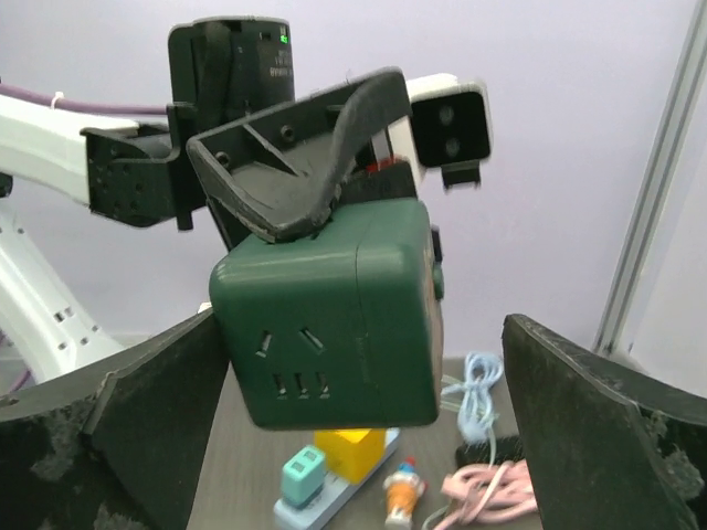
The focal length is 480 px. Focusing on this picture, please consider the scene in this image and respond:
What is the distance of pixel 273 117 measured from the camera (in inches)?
7.75

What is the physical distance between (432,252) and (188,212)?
20.7 cm

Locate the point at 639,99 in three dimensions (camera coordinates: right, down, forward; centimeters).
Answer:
(44.4, -25.7, 71.8)

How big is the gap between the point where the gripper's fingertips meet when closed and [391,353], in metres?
0.028

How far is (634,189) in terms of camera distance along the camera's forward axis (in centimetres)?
77.9

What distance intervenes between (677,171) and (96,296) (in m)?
0.937

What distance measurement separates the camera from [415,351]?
0.122 meters

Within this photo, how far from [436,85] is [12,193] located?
2.196ft

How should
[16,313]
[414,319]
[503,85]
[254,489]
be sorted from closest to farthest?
[414,319] < [16,313] < [254,489] < [503,85]

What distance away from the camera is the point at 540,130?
28.43 inches

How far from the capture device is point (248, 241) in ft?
0.480

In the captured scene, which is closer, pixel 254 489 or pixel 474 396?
pixel 254 489

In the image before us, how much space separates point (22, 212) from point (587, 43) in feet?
2.772

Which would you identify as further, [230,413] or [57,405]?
[230,413]

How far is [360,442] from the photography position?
47.9 cm

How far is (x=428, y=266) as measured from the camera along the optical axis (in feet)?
0.435

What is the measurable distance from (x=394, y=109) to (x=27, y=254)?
0.384 m

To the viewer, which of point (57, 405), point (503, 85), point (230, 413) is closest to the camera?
point (57, 405)

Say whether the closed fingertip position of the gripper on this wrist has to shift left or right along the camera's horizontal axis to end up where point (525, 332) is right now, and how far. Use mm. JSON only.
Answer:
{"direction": "right", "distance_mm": 42}

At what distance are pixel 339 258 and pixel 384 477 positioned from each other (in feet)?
1.608

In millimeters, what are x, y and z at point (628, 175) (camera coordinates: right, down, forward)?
(455, -149, 767)

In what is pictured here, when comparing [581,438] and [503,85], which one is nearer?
[581,438]

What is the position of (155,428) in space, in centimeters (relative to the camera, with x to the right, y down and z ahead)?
(-4.1, 3.4, 10.1)

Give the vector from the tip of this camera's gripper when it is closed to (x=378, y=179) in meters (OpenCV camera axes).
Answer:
(0.009, -0.060, 0.087)

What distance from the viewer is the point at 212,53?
264mm

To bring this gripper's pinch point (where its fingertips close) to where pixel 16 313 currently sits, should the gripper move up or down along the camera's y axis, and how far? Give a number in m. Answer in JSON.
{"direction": "down", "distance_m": 0.024}

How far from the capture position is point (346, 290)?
0.386ft
